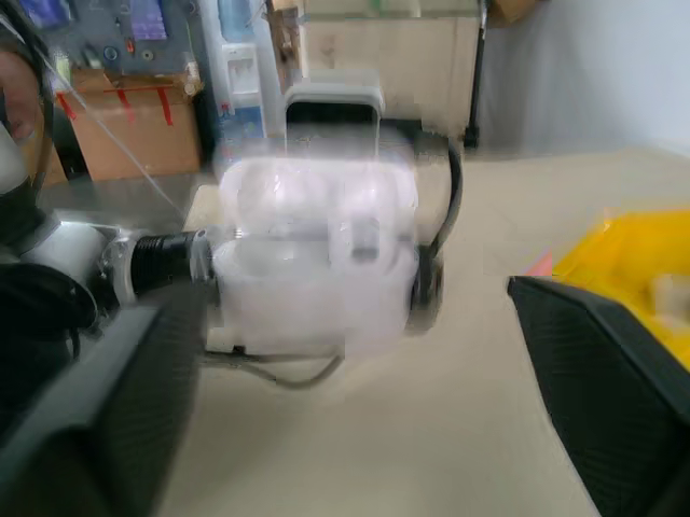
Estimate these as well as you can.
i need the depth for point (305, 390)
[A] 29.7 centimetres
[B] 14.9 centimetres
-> A
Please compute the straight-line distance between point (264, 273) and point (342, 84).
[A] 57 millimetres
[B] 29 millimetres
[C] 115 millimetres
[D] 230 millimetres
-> C
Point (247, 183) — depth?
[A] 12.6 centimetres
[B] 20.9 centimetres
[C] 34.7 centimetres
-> A
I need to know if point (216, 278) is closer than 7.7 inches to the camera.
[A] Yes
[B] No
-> A
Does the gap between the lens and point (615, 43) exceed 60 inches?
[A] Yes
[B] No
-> B
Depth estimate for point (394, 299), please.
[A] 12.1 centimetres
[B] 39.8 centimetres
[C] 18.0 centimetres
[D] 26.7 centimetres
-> A
